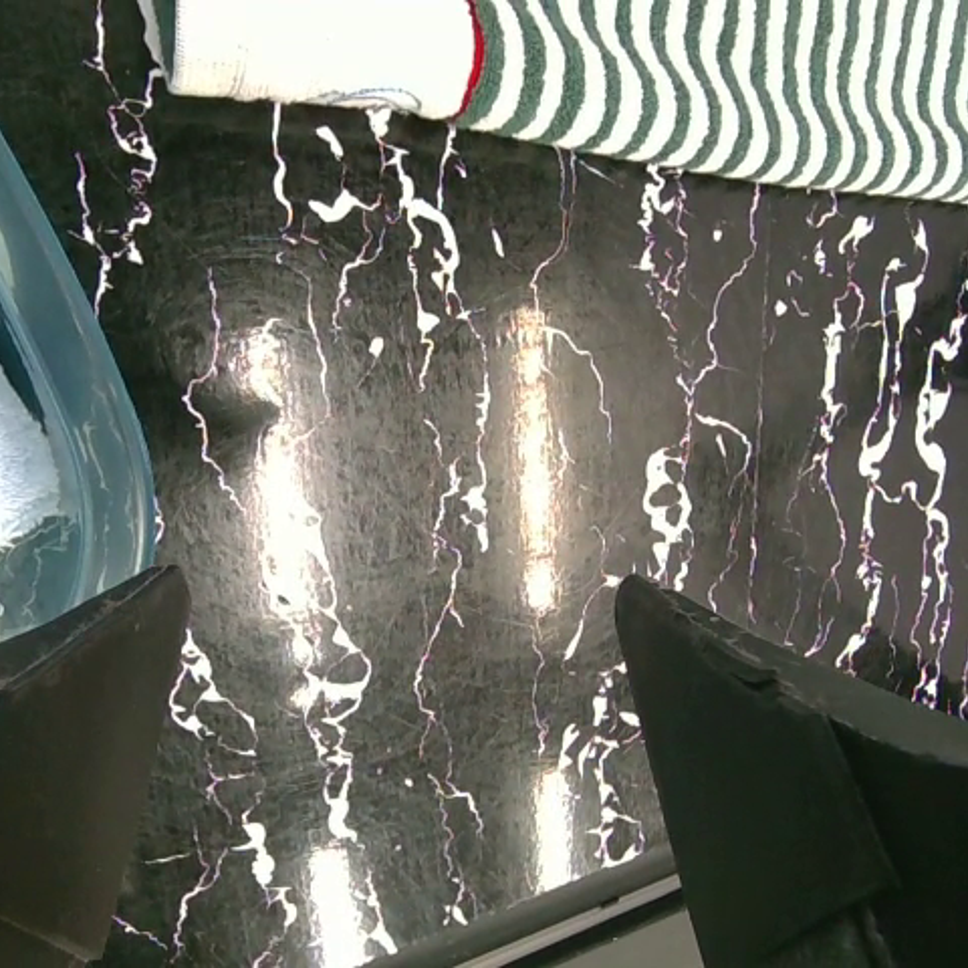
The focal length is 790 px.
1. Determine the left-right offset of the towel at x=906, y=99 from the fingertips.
21.8 centimeters to the right.
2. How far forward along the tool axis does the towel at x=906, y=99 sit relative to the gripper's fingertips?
Around 27.2 centimeters forward.
